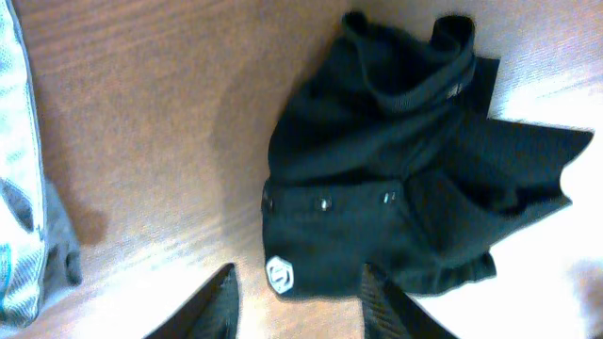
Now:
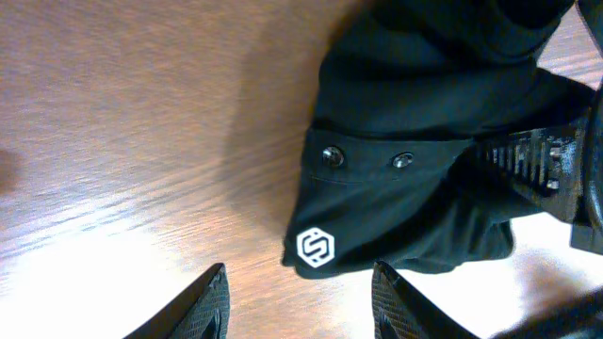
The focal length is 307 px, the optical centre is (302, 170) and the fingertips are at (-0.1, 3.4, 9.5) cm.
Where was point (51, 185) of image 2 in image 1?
[126, 235]
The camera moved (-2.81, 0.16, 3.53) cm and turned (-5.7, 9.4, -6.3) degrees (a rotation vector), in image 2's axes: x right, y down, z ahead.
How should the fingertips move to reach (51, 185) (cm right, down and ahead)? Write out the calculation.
Match in image 1: (126, 235)
Lens distortion: small
Without the rotation = (126, 235) rotated by (5.7, -9.4, 6.3) degrees = (49, 185)
Shift in x = 49 - 51 = -2 px, too small to triangulate
Depth ≈ 18.3 cm
Right of the camera ≈ -15.2 cm
Down from the camera ≈ 1.0 cm
Offset = (right, down, depth) - fingertips = (-15.2, 1.0, 18.3) - (-0.1, 3.4, 9.5) = (-15.1, -2.4, 8.8) cm
Between the fingers? no
